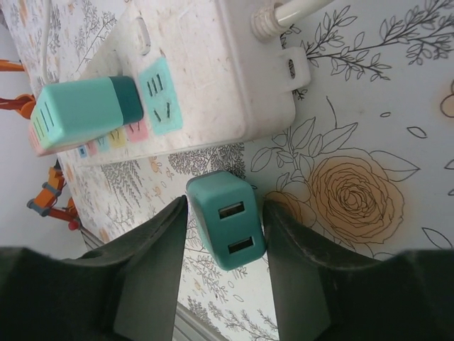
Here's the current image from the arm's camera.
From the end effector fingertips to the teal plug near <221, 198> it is 0.8 in.
